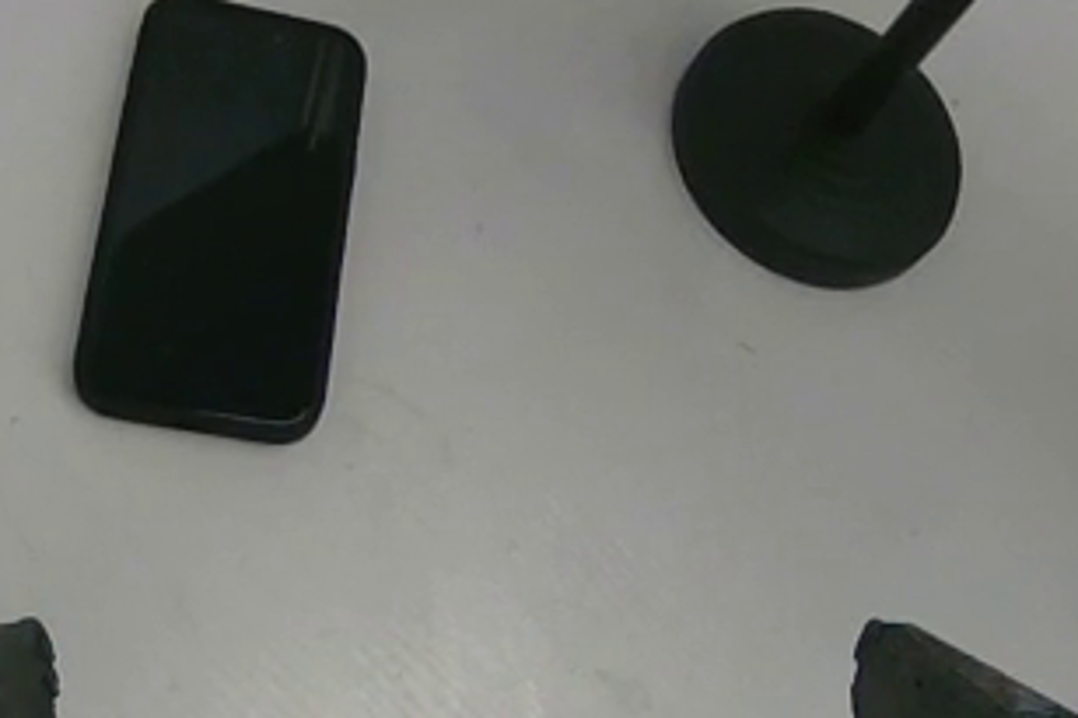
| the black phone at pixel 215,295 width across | 7.4 cm |
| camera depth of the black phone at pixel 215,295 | 41.8 cm |
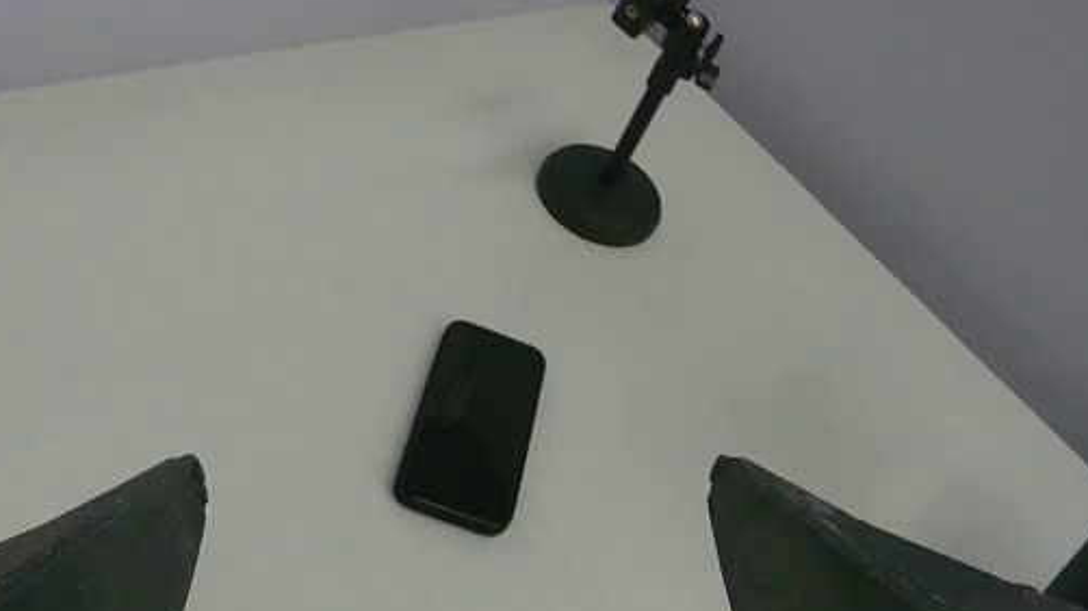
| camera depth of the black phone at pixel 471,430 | 54.0 cm |
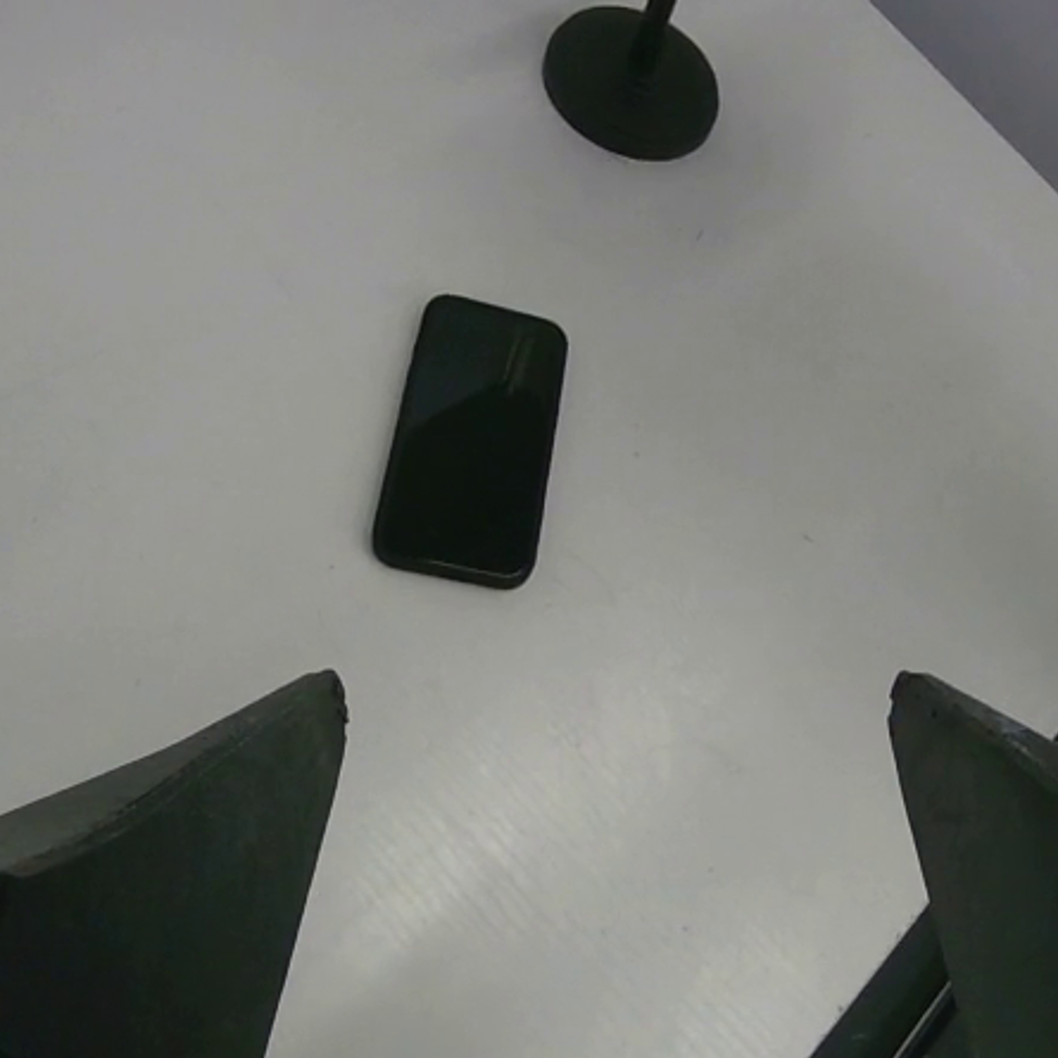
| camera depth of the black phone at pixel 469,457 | 44.2 cm |
